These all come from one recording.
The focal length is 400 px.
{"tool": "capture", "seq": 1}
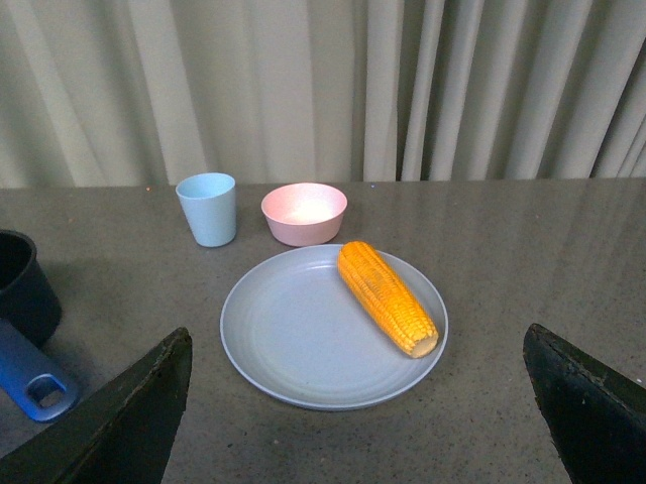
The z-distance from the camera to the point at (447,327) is 383 mm.
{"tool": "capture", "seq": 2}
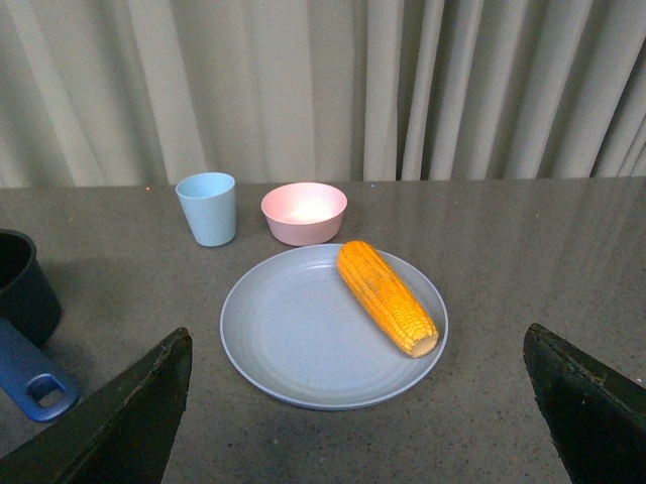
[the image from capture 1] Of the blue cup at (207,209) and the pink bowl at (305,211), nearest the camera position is the blue cup.
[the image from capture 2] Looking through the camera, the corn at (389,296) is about 393 mm away.
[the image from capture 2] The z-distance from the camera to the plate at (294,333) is 411 mm.
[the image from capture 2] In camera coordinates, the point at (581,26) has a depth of 571 mm.
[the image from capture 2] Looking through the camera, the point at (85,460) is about 61 mm away.
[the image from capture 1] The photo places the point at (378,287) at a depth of 406 mm.
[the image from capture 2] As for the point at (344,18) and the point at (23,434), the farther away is the point at (344,18).
